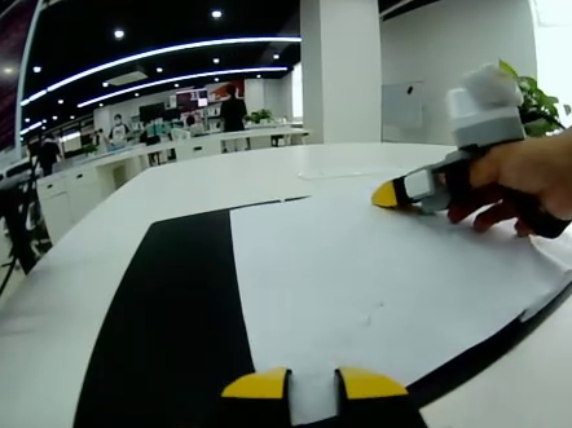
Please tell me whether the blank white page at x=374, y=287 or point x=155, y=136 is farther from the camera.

point x=155, y=136

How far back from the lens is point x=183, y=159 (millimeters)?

2185

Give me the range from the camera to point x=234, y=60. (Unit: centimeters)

582.7

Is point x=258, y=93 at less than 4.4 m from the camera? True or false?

false

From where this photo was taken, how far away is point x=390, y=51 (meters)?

3.316

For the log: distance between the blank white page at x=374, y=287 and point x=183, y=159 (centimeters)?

228.4

